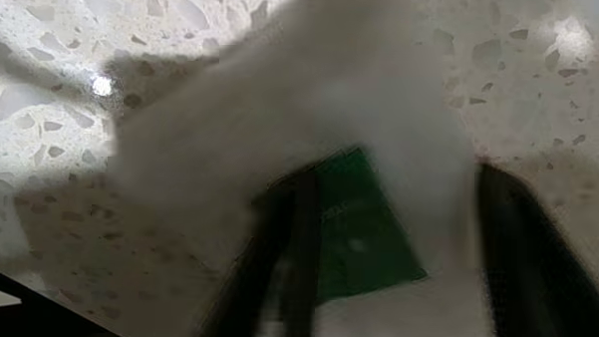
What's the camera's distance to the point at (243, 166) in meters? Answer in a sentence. The estimated depth of the point at (243, 166) from the camera is 0.136 metres.
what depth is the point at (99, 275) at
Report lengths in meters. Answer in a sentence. The point at (99, 275) appears at a camera distance of 0.156 metres.
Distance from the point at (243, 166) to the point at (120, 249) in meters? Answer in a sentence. The point at (120, 249) and the point at (243, 166) sit about 0.038 metres from each other.
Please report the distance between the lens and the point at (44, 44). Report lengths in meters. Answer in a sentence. The depth at the point at (44, 44) is 0.124 metres.
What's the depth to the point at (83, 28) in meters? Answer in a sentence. The camera is separated from the point at (83, 28) by 0.122 metres.
